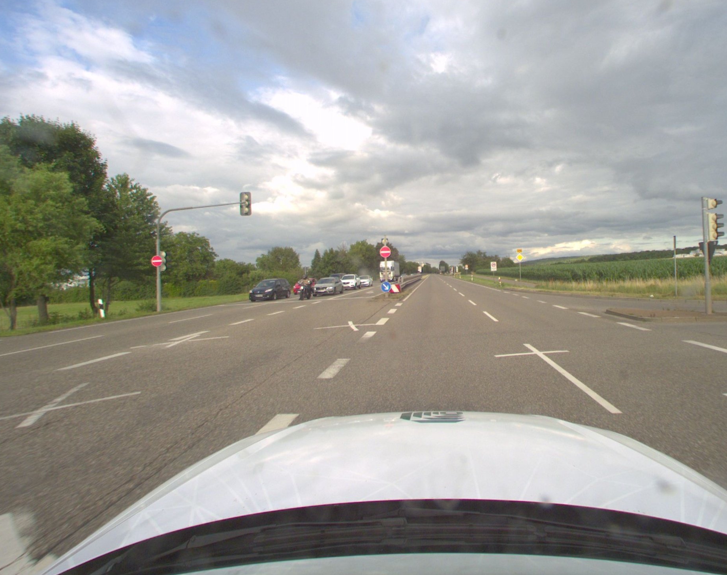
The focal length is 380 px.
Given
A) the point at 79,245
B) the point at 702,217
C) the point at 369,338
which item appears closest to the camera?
the point at 369,338

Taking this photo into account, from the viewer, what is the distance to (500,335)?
29.6 ft

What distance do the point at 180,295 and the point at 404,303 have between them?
7569 cm

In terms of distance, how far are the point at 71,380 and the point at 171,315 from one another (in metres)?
15.4

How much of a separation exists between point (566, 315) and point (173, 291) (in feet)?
280

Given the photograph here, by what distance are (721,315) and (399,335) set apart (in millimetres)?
9720

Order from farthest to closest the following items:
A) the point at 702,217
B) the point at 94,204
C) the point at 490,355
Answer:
1. the point at 94,204
2. the point at 702,217
3. the point at 490,355

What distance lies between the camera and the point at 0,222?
20039mm

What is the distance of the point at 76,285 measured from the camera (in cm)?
2288

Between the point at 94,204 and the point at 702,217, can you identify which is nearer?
the point at 702,217

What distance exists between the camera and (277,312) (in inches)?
704

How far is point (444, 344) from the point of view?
8169mm

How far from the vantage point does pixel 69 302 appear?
85.4 meters

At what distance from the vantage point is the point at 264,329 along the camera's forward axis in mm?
12167

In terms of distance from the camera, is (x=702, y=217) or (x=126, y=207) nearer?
(x=702, y=217)

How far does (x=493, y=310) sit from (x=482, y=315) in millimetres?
1910

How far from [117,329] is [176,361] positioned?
31.7ft

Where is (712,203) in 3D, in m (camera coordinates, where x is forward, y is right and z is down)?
(10.28, 11.02, -2.59)

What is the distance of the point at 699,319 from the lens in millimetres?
9944

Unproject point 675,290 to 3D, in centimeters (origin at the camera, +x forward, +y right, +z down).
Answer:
(1721, 1599, 21)

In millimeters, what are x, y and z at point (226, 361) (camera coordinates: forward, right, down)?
(7624, -2395, 1323)

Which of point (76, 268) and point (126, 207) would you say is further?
point (126, 207)

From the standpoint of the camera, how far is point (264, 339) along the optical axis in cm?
1006
